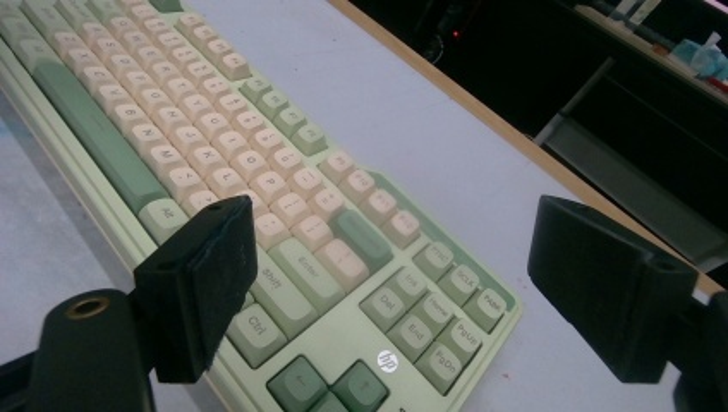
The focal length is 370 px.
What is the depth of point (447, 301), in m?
0.194
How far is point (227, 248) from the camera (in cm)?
8.3
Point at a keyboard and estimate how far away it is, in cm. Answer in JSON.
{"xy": [375, 321], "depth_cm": 18.2}
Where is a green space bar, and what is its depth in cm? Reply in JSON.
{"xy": [138, 186], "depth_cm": 18.1}
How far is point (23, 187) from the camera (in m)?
0.189
